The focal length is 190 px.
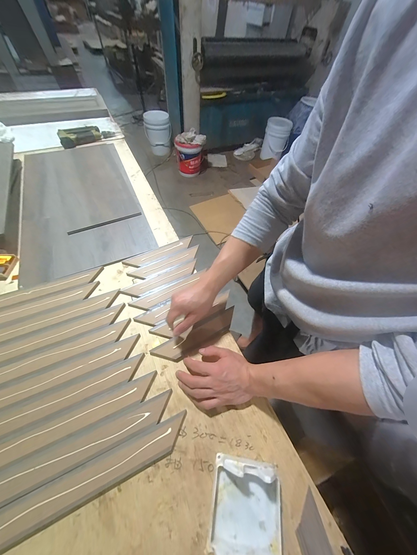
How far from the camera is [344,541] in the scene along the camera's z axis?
0.29 meters

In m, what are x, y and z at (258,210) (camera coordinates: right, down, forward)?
(0.096, -0.129, 0.356)

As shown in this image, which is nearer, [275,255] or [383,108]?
[383,108]

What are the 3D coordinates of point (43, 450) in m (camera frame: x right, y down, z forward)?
(-0.286, 0.300, 0.323)

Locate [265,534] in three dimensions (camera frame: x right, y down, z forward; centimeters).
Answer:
(8.9, 40.1, 29.0)

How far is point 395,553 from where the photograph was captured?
0.76m

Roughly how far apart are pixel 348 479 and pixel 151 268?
4.580 feet

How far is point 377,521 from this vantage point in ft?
2.72

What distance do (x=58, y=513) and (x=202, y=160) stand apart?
296.0cm

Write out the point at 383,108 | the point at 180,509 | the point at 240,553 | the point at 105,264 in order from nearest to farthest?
the point at 383,108 → the point at 240,553 → the point at 180,509 → the point at 105,264

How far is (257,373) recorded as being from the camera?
0.35 m

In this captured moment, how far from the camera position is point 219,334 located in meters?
0.45

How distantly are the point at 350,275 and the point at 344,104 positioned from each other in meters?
0.20

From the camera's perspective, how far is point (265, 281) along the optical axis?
579 mm

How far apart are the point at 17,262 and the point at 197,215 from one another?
161.1 centimetres

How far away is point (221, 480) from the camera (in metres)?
0.32

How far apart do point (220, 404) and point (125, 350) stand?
0.23 meters

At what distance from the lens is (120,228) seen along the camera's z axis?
614 mm

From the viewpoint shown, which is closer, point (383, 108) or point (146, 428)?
point (383, 108)

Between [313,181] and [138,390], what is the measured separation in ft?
1.58

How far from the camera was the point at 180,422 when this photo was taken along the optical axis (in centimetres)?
35.5

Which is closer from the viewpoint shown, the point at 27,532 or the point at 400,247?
the point at 400,247

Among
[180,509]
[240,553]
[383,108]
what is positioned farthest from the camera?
[180,509]
